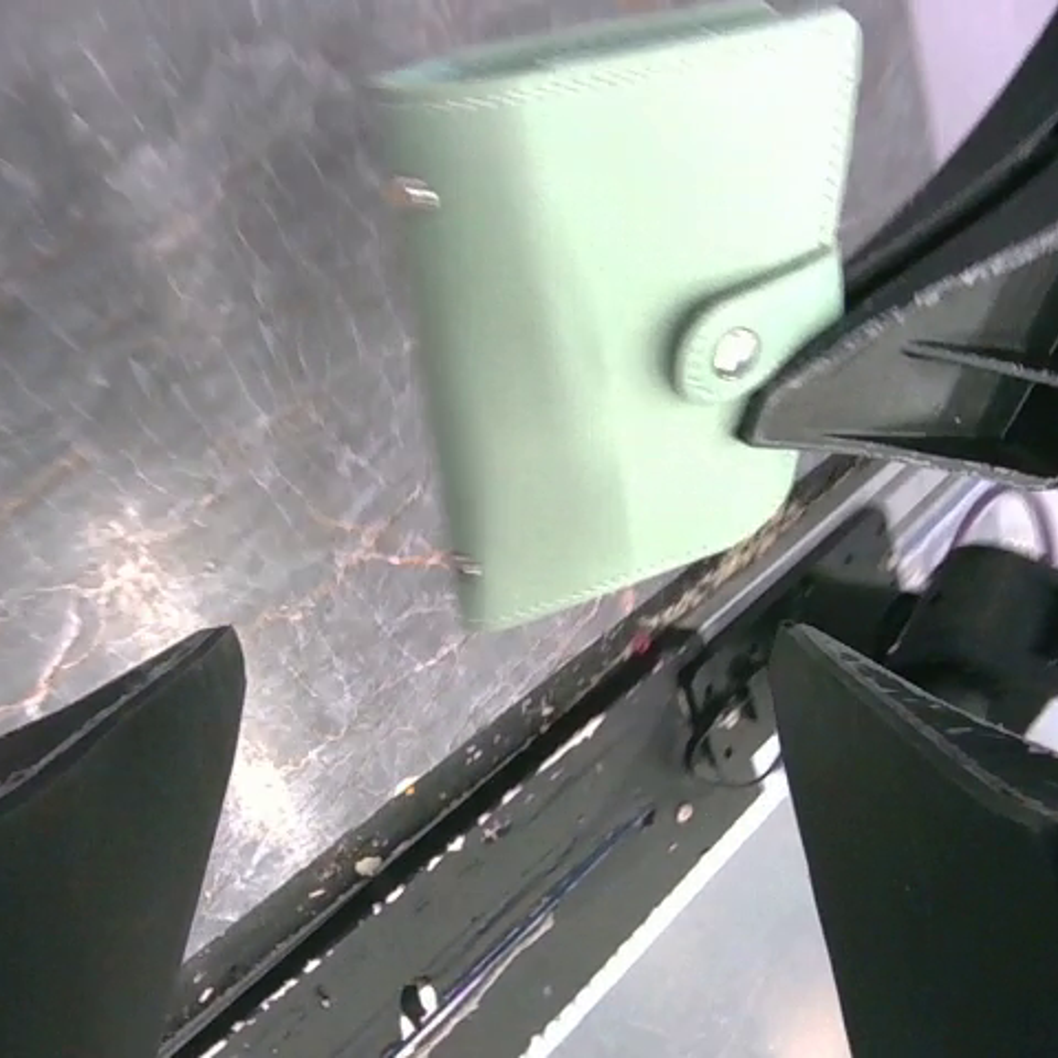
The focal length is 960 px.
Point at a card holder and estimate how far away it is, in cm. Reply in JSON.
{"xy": [616, 155], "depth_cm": 14.9}
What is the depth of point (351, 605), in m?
0.367
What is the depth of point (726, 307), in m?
0.168
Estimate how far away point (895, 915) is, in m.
0.101
